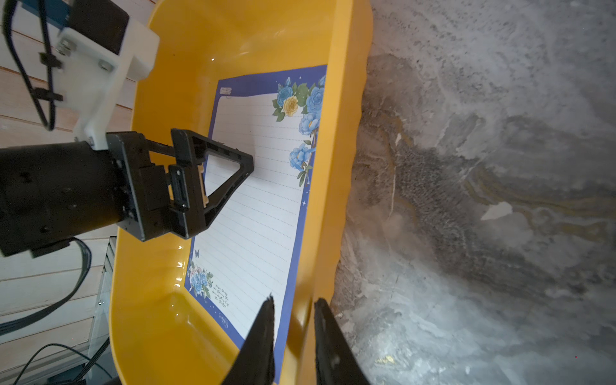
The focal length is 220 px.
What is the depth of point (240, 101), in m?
0.22
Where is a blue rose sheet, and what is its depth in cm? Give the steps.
Location: (266, 115)
Endpoints: (231, 338), (273, 72)
Apparent size = √((273 - 231)² + (338 - 72)²) = 269 px
Actual size ≈ 24.1 cm
Depth = focal length × actual size / apparent size = 220 × 24.1 / 269 = 19.7 cm
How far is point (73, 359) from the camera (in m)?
0.53
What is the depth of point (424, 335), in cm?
12.4
